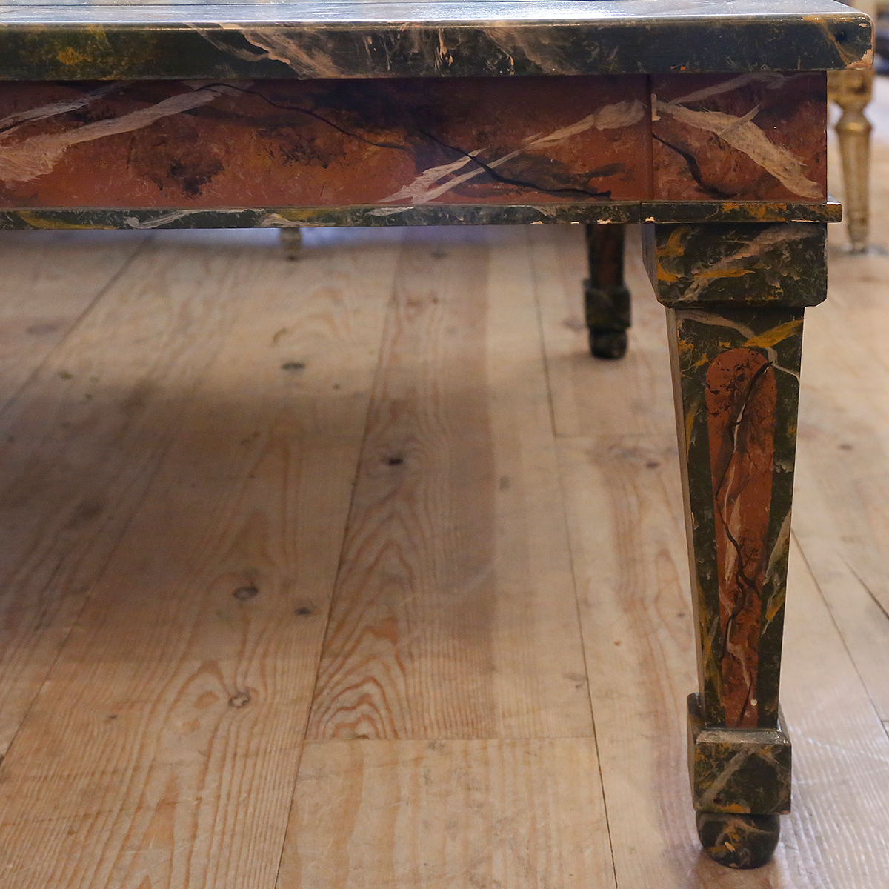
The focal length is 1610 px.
| the table leg foot seen at 738,838 tip-to-tip length (cm) | 4.6 |
| the red faux marble panel seen at 741,514 max extent (cm) | 20.5 |
| lens-to-table leg foot seen at 738,838 distance (cm) | 92.5 |
